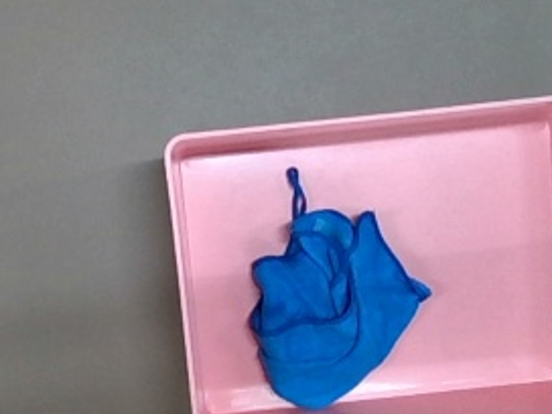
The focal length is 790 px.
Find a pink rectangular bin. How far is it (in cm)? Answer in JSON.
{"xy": [502, 201], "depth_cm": 63.5}
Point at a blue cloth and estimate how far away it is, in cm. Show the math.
Position in the image: (339, 297)
Edge pixels: (272, 384), (370, 211)
Span in pixels = sqrt((370 - 272)^2 + (384 - 211)^2) = 199 px
Physical span: about 15.8 cm
Distance from the camera = focal length * physical span / span in pixels = 790 * 15.8 / 199 = 62.7 cm
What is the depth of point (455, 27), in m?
0.618
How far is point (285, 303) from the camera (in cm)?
62.2
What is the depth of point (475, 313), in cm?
64.7
